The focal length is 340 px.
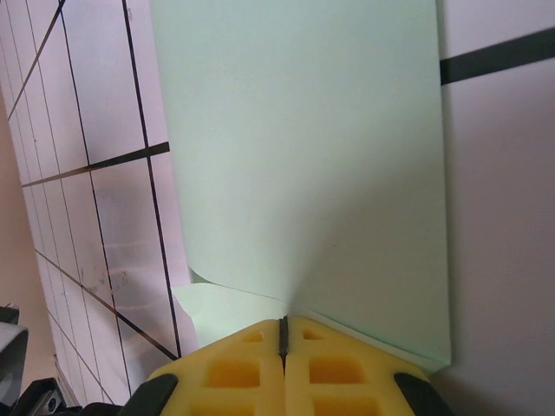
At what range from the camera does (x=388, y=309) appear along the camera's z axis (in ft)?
0.236

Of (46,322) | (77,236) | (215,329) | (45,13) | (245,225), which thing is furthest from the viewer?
(46,322)

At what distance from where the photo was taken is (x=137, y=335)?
208 millimetres

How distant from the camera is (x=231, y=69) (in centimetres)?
9.7

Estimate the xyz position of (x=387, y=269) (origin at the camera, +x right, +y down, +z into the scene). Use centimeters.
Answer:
(2.3, 1.2, 7.1)

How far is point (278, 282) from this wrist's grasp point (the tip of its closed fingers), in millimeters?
15

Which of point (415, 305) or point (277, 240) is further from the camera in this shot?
point (277, 240)

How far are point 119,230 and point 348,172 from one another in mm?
167

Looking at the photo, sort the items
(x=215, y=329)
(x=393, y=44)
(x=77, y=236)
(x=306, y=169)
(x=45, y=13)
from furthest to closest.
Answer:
(x=77, y=236) > (x=45, y=13) > (x=215, y=329) > (x=306, y=169) > (x=393, y=44)

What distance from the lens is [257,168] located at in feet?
0.315

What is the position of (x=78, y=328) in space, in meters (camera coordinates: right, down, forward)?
(-0.213, 0.125, 0.364)

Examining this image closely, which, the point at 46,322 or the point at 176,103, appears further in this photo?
the point at 46,322

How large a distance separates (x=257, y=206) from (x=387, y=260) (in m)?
0.042

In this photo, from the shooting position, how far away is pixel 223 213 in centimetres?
11.3

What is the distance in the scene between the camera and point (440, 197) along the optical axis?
6.0 centimetres

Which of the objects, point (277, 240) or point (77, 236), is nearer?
point (277, 240)

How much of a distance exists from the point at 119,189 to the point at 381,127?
0.161 m

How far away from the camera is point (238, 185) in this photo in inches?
4.10

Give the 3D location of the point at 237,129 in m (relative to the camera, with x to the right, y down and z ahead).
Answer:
(-0.012, -0.024, 0.100)

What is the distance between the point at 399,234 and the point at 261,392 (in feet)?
0.127

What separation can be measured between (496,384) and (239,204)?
0.075 meters

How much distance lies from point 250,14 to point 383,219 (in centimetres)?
6.3

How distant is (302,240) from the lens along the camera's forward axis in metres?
0.088

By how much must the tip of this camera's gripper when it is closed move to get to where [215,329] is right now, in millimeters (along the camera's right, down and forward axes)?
(-26, 11, 39)

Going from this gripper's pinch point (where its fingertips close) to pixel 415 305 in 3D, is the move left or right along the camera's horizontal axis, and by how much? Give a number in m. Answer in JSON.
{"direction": "right", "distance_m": 0.025}

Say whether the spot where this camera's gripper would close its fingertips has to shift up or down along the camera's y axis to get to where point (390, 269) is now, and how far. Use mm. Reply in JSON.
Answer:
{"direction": "up", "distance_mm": 23}

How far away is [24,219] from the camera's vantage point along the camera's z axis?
547mm
